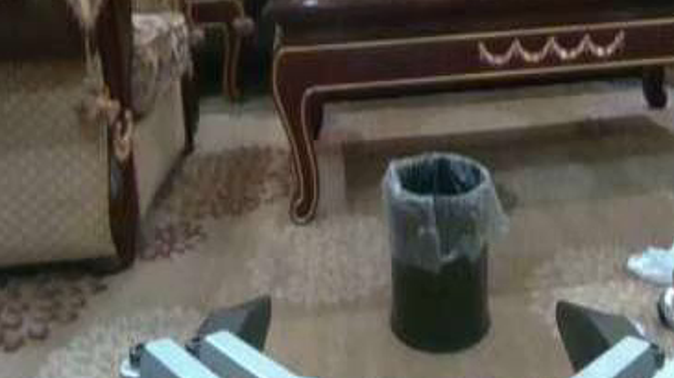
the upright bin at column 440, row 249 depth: 4 feet
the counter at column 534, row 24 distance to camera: 6 feet
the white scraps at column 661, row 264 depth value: 5 feet
